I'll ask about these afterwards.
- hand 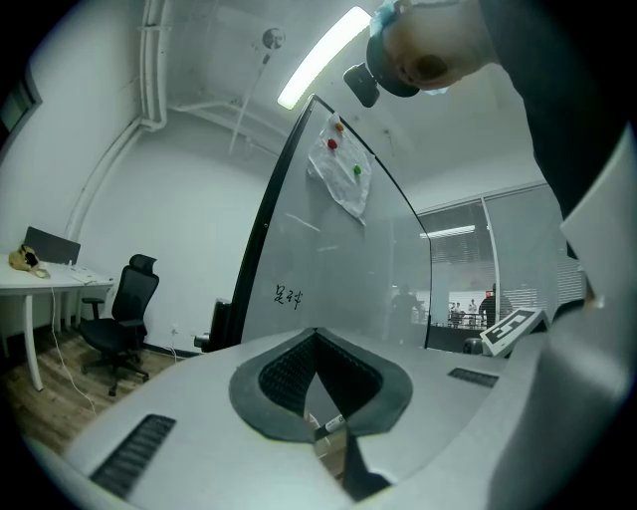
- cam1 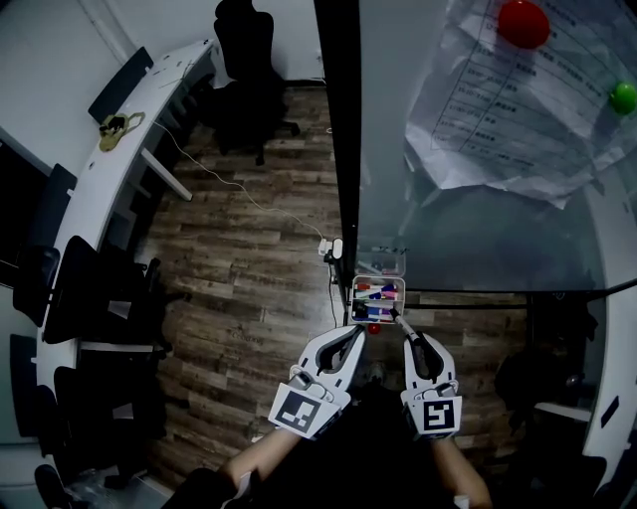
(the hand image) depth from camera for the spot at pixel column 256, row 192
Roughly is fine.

216 cm

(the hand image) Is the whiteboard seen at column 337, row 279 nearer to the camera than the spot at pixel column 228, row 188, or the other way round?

the whiteboard seen at column 337, row 279

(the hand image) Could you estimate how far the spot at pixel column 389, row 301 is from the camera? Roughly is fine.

44 cm

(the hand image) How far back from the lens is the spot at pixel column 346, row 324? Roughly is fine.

30 cm

